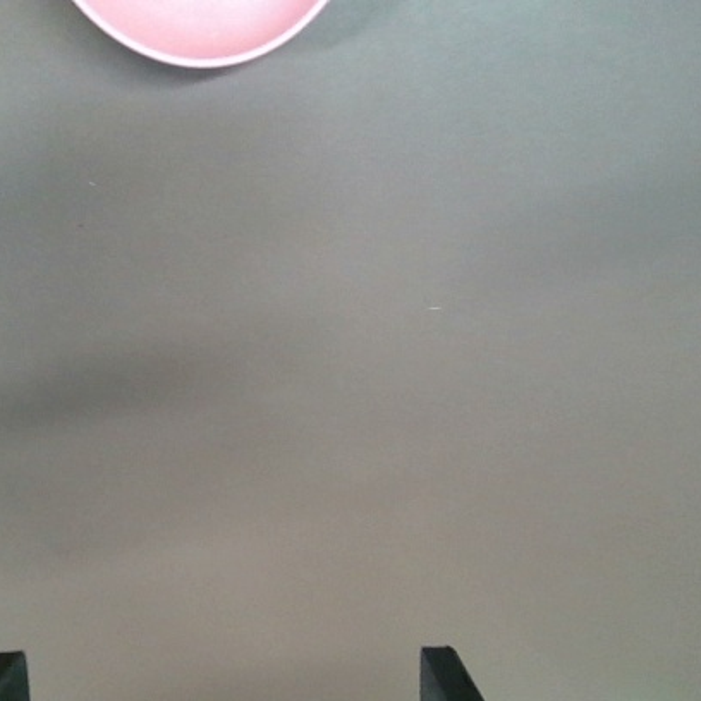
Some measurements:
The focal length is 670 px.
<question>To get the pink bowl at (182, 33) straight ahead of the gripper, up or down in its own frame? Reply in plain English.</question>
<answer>To aim directly at the pink bowl at (182, 33), the end effector must shift, in its own frame, up.</answer>
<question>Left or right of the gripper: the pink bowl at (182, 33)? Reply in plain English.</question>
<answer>To grasp the pink bowl at (182, 33), the jaws have to slide left.</answer>
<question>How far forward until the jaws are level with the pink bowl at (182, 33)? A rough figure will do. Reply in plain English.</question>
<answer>The remaining forward travel before the fingers are even with the pink bowl at (182, 33) is 0.16 meters.</answer>
